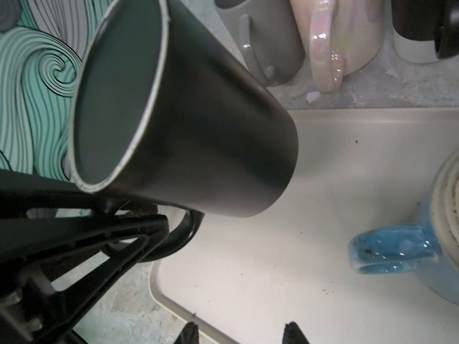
Looking at the front of a transparency of this image, is the black mug at (432, 24) on the right or left of the dark grey mug at (260, 23)?
right
Which direction, right or left, in the image should the black mug at (432, 24) be carried to place it onto the dark grey mug at (260, 23)?
left
Were the two exactly the same model, which would appear tinier in this gripper's view, the matte dark mug at (183, 136) or the dark grey mug at (260, 23)?
the dark grey mug
Turn the image a quarter turn anticlockwise: which of the matte dark mug at (183, 136) or the black mug at (432, 24) is then nearer the left-hand edge?
the black mug
